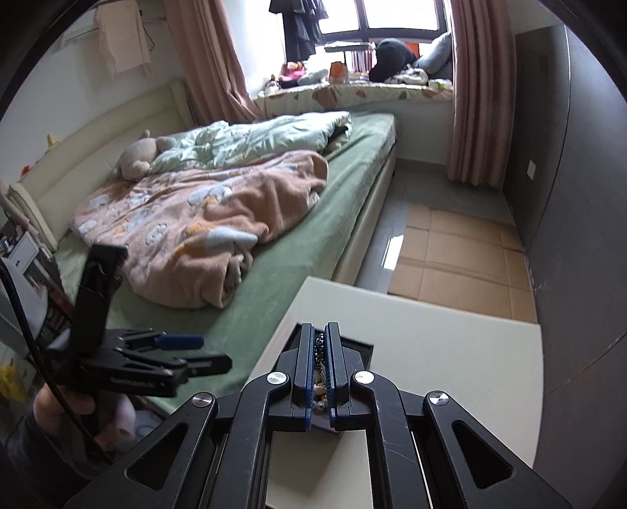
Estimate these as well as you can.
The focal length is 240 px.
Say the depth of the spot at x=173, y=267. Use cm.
~39.2 centimetres
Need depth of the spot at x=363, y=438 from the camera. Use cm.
~24.3 centimetres
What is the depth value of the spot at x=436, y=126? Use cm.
~127.0 centimetres
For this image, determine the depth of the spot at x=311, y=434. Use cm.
~25.6 centimetres
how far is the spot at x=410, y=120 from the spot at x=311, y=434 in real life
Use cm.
~174.8 centimetres
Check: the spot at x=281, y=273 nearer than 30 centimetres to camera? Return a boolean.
false
